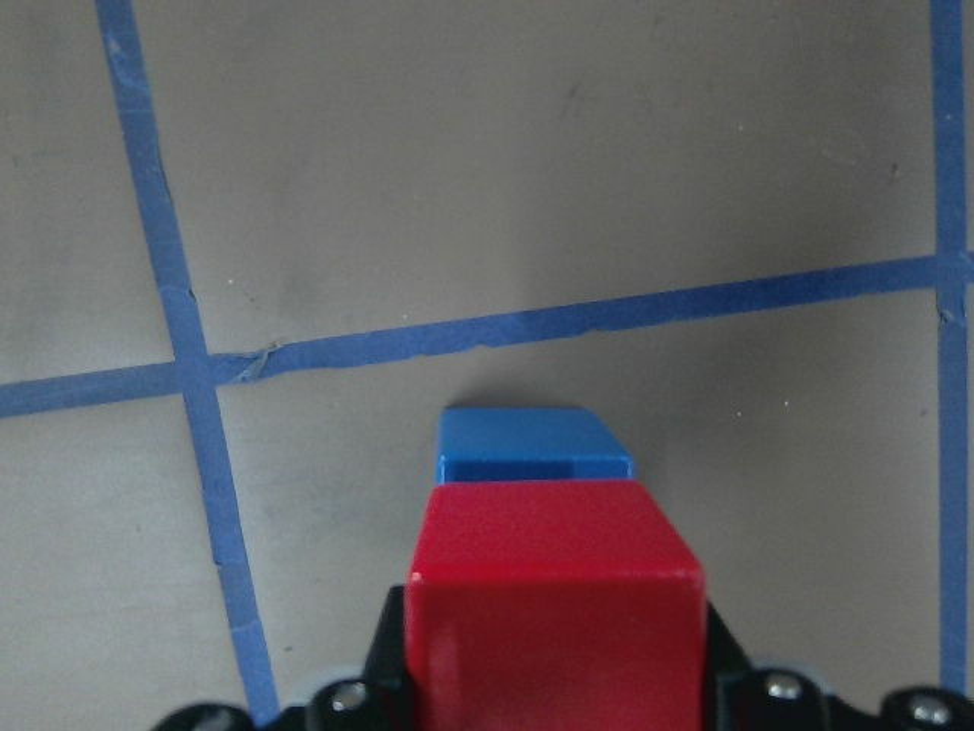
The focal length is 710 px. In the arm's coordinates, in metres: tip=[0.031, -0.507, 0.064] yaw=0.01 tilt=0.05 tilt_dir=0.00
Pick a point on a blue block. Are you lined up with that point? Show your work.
Blue block: pixel (489, 445)
Going straight down, the gripper lands at: (542, 620)
Error right in the image ≈ -0.010 m
Error up in the image ≈ 0.035 m
Image right, in the arm's axes = (cos(yaw), sin(yaw)) = (cos(0.01), sin(0.01)) = (1.000, 0.010)
Image up, in the arm's axes = (-sin(yaw), cos(yaw)) = (-0.010, 1.000)
Move = error right × image right + error up × image up = -0.010 × (1.000, 0.010) + 0.035 × (-0.010, 1.000) = (-0.010, 0.035) m
Goal = tip + move = (0.031, -0.507) + (-0.010, 0.035) = (0.021, -0.472) m
Length of the move = √((-0.010)² + 0.035²) = 0.036 m
Lined up (within 0.02 m)? 0.036 ≥ 0.02, so no
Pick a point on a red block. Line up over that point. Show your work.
Red block: pixel (556, 605)
Going straight down, the gripper lands at: (542, 620)
Error right in the image ≈ -0.002 m
Error up in the image ≈ 0.022 m
Image right, in the arm's axes = (cos(yaw), sin(yaw)) = (cos(0.01), sin(0.01)) = (1.000, 0.010)
Image up, in the arm's axes = (-sin(yaw), cos(yaw)) = (-0.010, 1.000)
Move = error right × image right + error up × image up = -0.002 × (1.000, 0.010) + 0.022 × (-0.010, 1.000) = (-0.002, 0.022) m
Goal = tip + move = (0.031, -0.507) + (-0.002, 0.022) = (0.029, -0.485) m
Length of the move = √((-0.002)² + 0.022²) = 0.022 m
Lined up already (within 0.02 m)? 0.022 ≥ 0.02, so no
